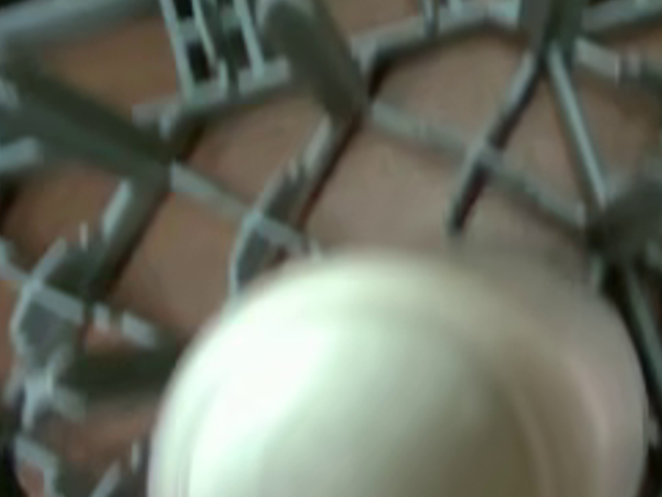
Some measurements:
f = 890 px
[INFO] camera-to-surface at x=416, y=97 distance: 0.221 m.
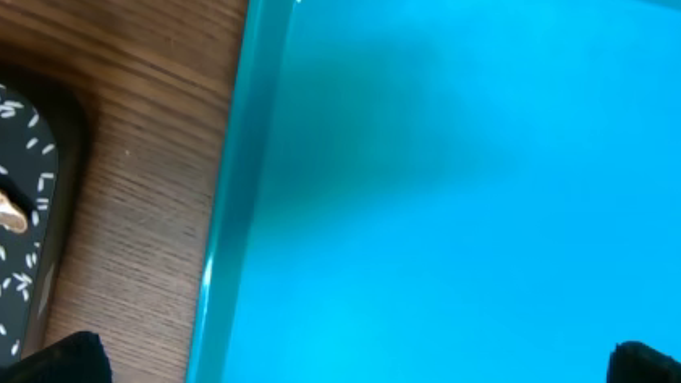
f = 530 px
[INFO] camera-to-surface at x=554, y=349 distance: 0.272 m.
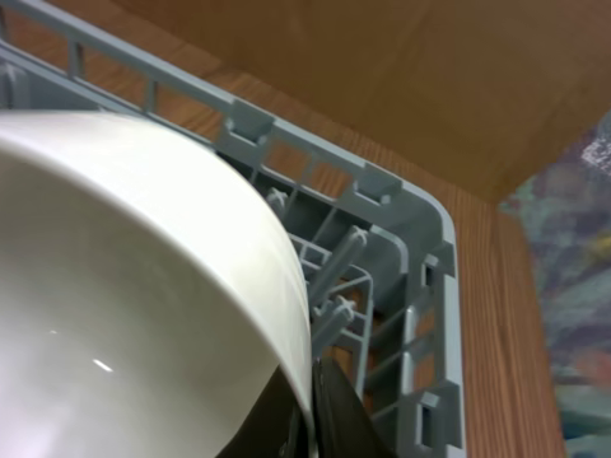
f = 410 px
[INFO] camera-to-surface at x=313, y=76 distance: 0.468 m.
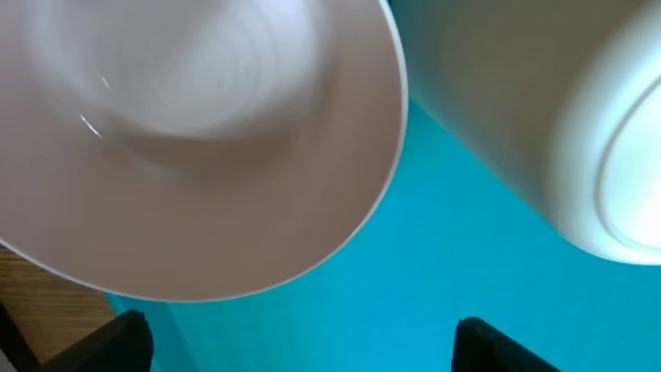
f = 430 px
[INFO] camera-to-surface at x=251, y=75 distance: 0.142 m.
